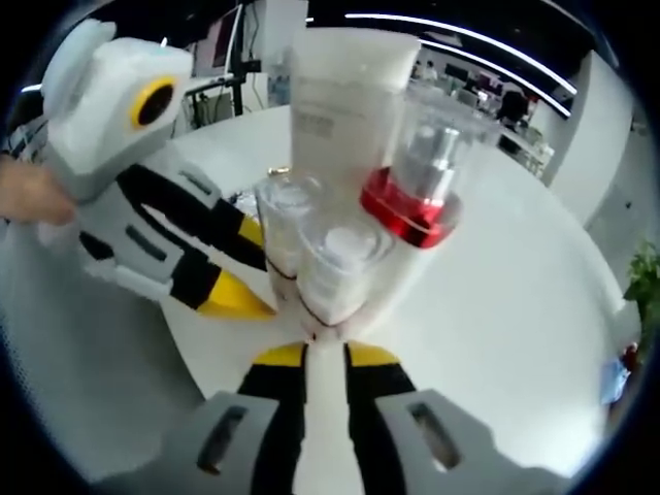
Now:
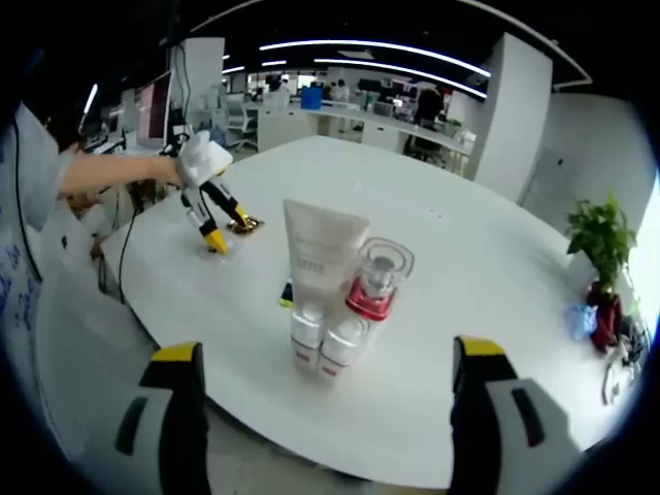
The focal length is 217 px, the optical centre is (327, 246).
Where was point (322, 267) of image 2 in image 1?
[329, 124]
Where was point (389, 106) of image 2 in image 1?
[473, 97]
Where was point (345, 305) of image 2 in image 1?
[359, 201]
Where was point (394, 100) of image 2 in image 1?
[479, 92]
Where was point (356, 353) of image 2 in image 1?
[356, 304]
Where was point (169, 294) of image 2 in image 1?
hidden
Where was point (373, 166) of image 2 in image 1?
hidden
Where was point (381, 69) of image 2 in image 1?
[468, 59]
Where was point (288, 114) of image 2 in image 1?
hidden
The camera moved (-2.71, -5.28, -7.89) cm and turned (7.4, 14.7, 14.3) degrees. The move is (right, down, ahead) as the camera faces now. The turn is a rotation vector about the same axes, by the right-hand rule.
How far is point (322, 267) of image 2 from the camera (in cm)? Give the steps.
Same point in image 1: (329, 124)
Lens distortion: too large to triangulate
Estimated depth ≈ 16.2 cm
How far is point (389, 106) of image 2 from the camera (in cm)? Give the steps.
Same point in image 1: (473, 97)
Lens distortion: too large to triangulate
Estimated depth ≈ 333.3 cm
